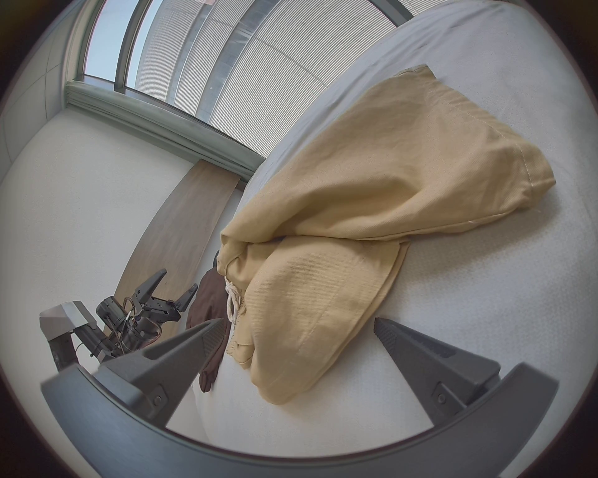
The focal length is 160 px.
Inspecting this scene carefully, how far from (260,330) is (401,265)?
103 millimetres

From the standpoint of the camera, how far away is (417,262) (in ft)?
0.287

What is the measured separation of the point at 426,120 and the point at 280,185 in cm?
13.9

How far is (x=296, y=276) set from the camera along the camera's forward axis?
10.3 centimetres

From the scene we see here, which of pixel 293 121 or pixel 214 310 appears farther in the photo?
pixel 293 121

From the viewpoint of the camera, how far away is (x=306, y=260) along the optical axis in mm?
104

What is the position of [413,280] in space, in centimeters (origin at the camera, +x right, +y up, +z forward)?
(7.1, -2.6, 8.5)

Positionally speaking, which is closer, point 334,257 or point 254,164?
point 334,257

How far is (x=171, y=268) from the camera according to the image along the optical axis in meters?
0.754

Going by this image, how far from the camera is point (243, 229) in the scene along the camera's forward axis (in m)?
0.133

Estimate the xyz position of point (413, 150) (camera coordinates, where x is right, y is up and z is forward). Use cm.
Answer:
(8.5, 6.5, 9.4)

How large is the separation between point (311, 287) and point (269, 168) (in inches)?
28.18

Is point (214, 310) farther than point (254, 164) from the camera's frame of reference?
No

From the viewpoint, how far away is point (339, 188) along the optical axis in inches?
3.77

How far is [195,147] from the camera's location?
1.025 meters

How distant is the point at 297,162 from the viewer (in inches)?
4.48

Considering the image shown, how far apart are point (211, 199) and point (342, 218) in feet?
3.959

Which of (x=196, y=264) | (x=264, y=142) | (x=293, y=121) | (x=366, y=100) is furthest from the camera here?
(x=264, y=142)

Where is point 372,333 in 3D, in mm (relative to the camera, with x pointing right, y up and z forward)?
(49, -62, 92)

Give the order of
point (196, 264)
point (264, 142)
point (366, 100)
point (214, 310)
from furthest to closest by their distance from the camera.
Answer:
point (264, 142)
point (196, 264)
point (214, 310)
point (366, 100)

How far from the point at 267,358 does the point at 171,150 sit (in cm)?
164.3

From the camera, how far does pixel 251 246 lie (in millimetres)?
149
